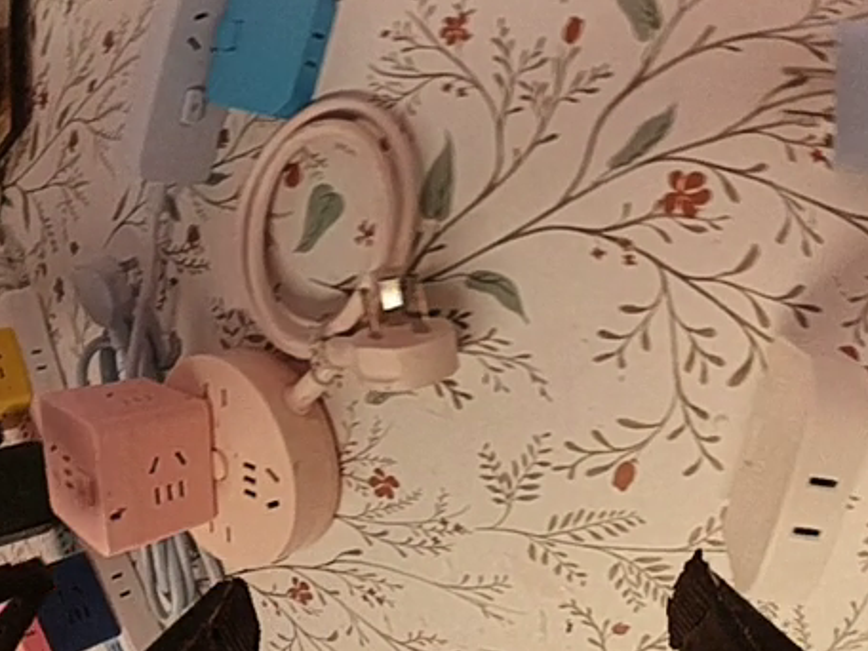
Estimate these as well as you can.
**Suppose a cable pulls the white adapter and the cube near (126, 467) toward the lens at the same speed. Does the cube near (126, 467) arrive first?**
no

**If the lens is focused on the socket, should I tell the photographer to turn the focus farther or nearer to sharpen the white adapter?**
nearer

**Looking from the camera, where would a wedge on the cube near (126, 467) stop it from drifting sideways into the socket, right or left?**
right

**If I tell someone standing where the camera is to look right of the white adapter to find the socket, is that correct advice?**
no

**Would pushing the cube near (126, 467) to the left, as seen from the camera, move it toward the white adapter?**
no

